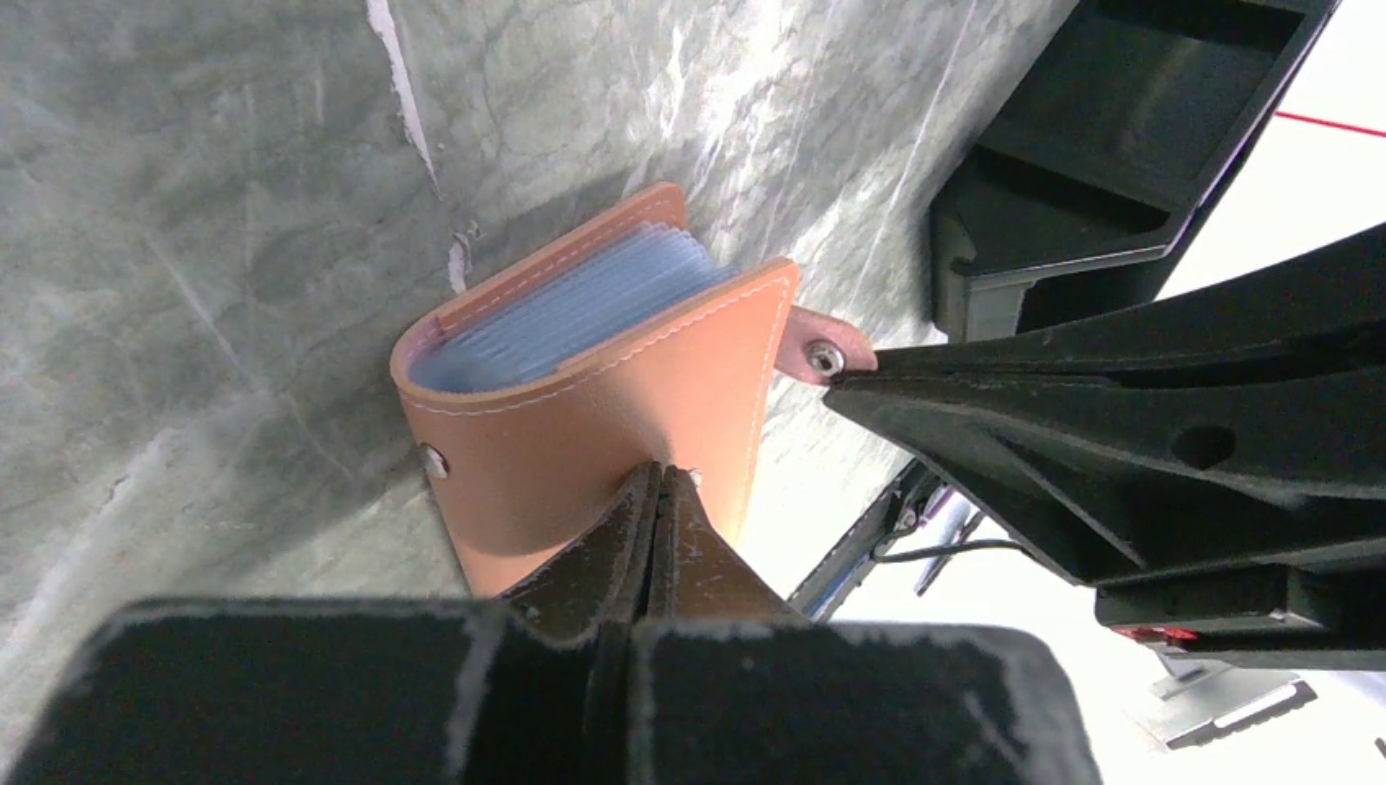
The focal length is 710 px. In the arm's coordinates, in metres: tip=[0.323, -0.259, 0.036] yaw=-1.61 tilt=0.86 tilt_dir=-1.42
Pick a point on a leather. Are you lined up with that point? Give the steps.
Leather: at (656, 399)
Spot straight below the gripper: (573, 416)
Offset right in the image ≈ -0.001 m
Offset up in the image ≈ 0.023 m
Image right, in the arm's axes = (cos(yaw), sin(yaw)) = (cos(-1.61), sin(-1.61)) = (-0.039, -0.999)
Image up, in the arm's axes = (-sin(yaw), cos(yaw)) = (0.999, -0.039)
Move = offset right × image right + offset up × image up = -0.001 × (-0.039, -0.999) + 0.023 × (0.999, -0.039) = (0.023, 0.000) m
New position = tip + move = (0.323, -0.259) + (0.023, 0.000) = (0.346, -0.259) m
Distance to move = √(0.023² + 0.000²) = 0.023 m
Lined up (within 0.02 m)? 0.023 ≥ 0.02, so no
